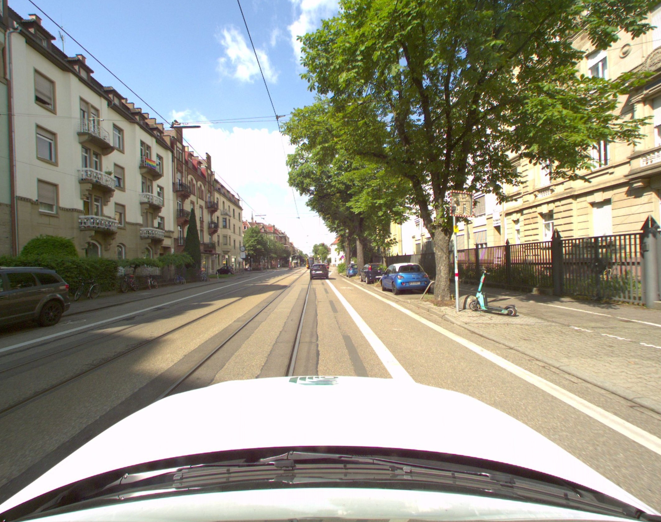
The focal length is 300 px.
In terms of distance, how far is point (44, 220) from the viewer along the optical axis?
60.8ft

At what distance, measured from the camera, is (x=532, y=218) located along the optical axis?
20878 mm

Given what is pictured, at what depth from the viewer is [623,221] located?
1505cm

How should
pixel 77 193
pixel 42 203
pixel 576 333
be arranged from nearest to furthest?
pixel 576 333
pixel 42 203
pixel 77 193

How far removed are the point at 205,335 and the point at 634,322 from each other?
921 centimetres

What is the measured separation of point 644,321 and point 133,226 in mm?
33669

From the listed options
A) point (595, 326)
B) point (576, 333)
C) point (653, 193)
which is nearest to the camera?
point (576, 333)

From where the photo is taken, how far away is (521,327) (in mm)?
7056

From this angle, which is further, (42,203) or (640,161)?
(42,203)

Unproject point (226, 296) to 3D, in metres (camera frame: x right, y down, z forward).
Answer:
(-5.31, 1.76, 15.01)

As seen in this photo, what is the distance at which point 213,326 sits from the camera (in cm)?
734

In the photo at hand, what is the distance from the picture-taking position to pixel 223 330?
6861 mm

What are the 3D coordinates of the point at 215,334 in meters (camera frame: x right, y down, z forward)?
(-2.57, 1.61, 6.51)

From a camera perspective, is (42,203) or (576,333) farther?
(42,203)

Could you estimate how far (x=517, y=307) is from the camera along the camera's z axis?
944 cm

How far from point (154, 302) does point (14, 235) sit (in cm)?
1116

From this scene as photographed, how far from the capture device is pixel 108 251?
78.5ft

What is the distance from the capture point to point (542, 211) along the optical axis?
65.2 ft

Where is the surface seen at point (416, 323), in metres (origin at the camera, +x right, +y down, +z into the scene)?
(2.08, 1.55, 7.69)

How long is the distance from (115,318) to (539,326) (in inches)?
459

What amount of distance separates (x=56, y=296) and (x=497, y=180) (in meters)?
14.8

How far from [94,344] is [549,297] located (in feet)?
43.3

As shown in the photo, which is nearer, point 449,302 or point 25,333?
point 25,333
